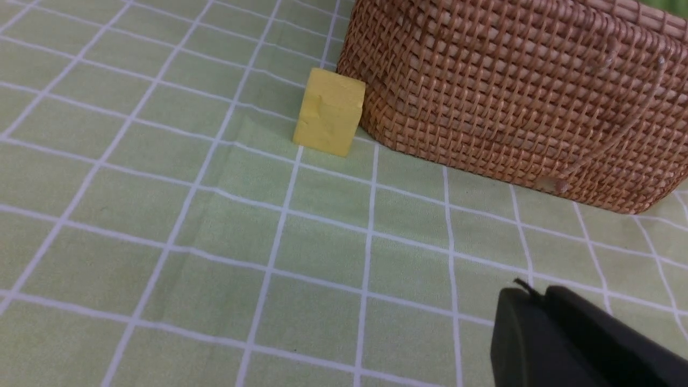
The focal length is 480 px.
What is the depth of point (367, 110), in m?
0.307
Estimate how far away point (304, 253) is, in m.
0.236
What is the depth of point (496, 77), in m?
0.268
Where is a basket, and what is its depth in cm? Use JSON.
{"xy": [527, 90], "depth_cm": 27.0}
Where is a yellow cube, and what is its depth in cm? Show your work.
Position in the image: (333, 97)
Opposite edges: (319, 150), (340, 75)
Size in pixels = √((340 − 319)² + (150 − 75)²) = 78 px
Actual size ≈ 4.5 cm
Distance from the camera = focal length × actual size ÷ size in pixels = 480 × 4.5 ÷ 78 = 27.7 cm
